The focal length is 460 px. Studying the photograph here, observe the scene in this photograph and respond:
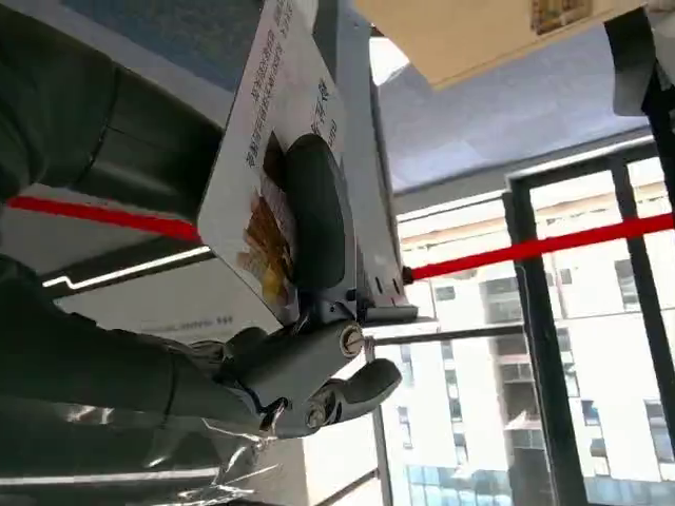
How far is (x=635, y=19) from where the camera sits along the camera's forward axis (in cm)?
68.3

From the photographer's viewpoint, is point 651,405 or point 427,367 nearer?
point 651,405

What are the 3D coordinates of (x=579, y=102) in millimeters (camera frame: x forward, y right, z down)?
(2462, 1281, -798)

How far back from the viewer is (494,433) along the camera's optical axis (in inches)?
135.55

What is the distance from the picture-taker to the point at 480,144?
288.9 cm

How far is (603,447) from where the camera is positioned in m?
2.959

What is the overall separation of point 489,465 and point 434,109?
2.656 m

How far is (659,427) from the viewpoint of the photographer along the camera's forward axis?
111.67 inches

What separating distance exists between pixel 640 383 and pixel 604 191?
1.282 m

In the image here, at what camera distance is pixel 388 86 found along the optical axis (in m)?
2.043

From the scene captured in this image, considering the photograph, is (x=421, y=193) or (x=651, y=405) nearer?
(x=651, y=405)

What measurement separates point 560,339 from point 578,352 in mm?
132

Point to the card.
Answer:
(265, 147)

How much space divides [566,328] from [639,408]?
0.621m

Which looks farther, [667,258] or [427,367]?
[427,367]

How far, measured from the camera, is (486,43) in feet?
1.674

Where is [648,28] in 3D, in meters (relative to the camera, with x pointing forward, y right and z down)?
(0.679, 0.451, -0.327)

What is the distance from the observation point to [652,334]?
9.518 feet
